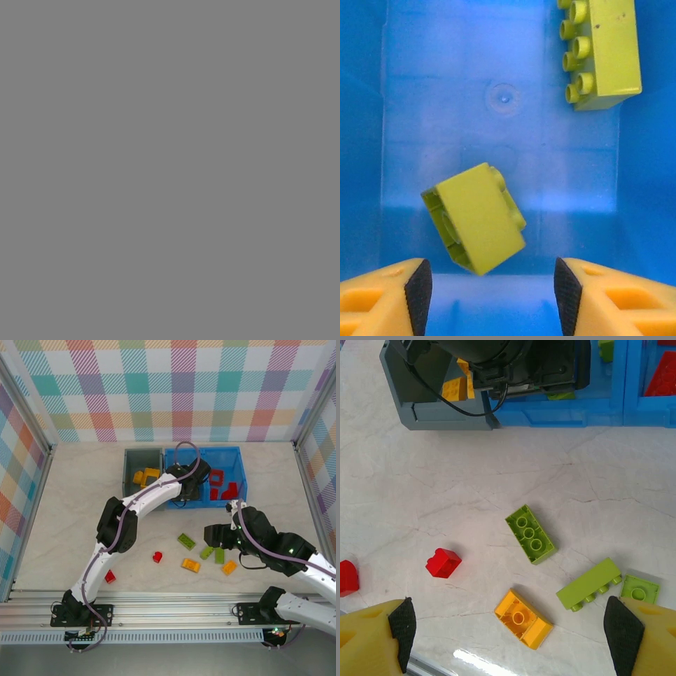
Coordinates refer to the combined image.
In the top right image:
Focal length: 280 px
**what depth is the blue bin at [502, 99] at**
144 millimeters

**Tell me the sideways distance I'd have to cover to line up with the blue bin at [502, 99].**
5 millimeters right

